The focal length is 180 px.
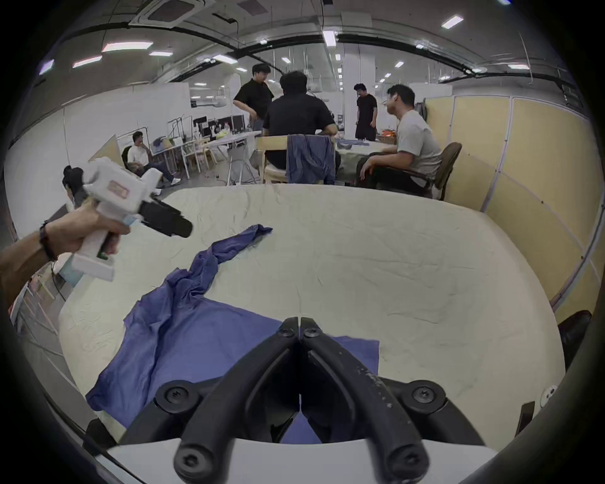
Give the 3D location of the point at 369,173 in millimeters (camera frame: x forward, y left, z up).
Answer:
(1127, -461, 477)

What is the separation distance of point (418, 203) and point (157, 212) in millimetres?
924

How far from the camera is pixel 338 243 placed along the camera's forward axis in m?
0.503

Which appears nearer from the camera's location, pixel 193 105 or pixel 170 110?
pixel 170 110

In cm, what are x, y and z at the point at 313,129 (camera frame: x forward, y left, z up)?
(107.8, -7.3, 77.8)

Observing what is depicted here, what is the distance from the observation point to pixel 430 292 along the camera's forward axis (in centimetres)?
34.7

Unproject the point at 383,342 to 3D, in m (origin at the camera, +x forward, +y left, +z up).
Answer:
(0.278, -0.150, -0.184)

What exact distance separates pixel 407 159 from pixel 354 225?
713mm

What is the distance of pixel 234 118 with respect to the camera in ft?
17.003

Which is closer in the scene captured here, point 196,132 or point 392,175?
point 392,175

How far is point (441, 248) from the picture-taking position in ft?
1.516

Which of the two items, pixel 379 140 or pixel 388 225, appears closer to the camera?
pixel 388 225

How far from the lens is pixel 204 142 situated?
3426 mm

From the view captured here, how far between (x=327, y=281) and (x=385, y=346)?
0.191 meters

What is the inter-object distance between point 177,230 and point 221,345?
0.232 meters

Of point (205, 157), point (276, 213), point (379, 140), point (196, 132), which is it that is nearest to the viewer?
point (276, 213)

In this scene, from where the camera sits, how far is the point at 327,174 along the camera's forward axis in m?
1.184

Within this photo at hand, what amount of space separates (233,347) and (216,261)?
9.49 inches

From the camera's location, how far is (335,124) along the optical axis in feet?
3.630

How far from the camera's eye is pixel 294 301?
36.4 centimetres

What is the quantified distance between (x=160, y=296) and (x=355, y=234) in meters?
0.561

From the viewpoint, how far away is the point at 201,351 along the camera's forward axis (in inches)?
10.54

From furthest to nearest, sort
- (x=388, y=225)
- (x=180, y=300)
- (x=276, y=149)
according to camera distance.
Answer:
(x=276, y=149) > (x=388, y=225) > (x=180, y=300)
